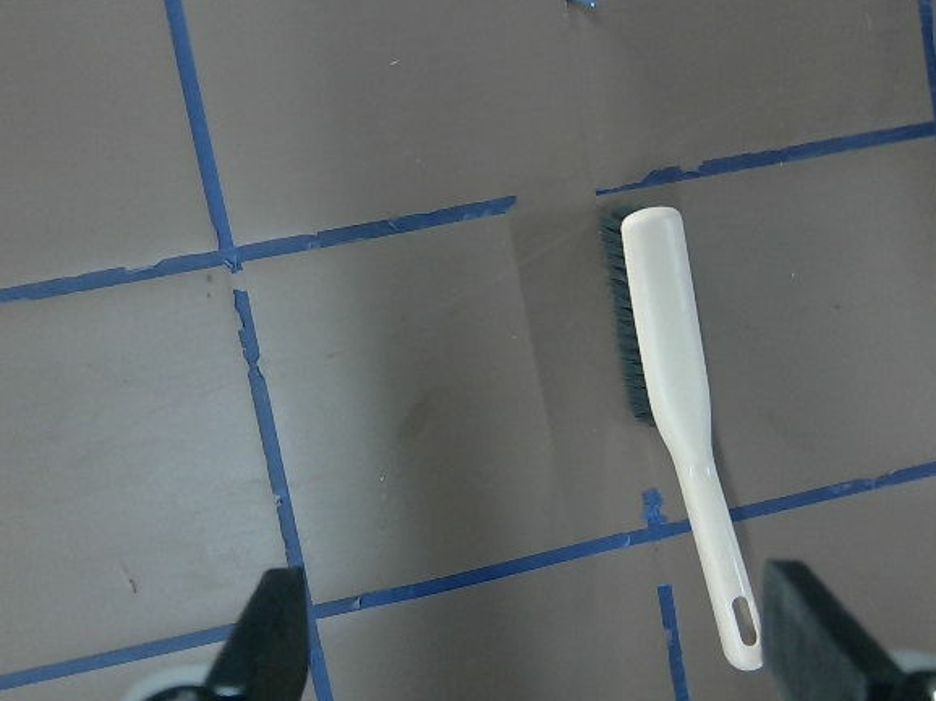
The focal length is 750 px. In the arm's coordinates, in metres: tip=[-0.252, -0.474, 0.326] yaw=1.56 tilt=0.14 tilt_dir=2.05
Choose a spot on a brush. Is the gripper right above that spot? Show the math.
Brush: pixel (648, 259)
Where the gripper would land: (431, 380)
Error right in the image ≈ 0.127 m
Error up in the image ≈ 0.074 m
Image right, in the arm's axes = (cos(yaw), sin(yaw)) = (cos(1.56), sin(1.56)) = (0.011, 1.000)
Image up, in the arm's axes = (-sin(yaw), cos(yaw)) = (-1.000, 0.011)
Move = error right · image right + error up · image up = 0.127 · (0.011, 1.000) + 0.074 · (-1.000, 0.011) = (-0.073, 0.128) m
Goal = tip + move = (-0.252, -0.474) + (-0.073, 0.128) = (-0.325, -0.346) m
Distance to move = √((-0.073)² + 0.128²) = 0.147 m
Lined up (within 0.02 m)? 0.147 ≥ 0.02, so no
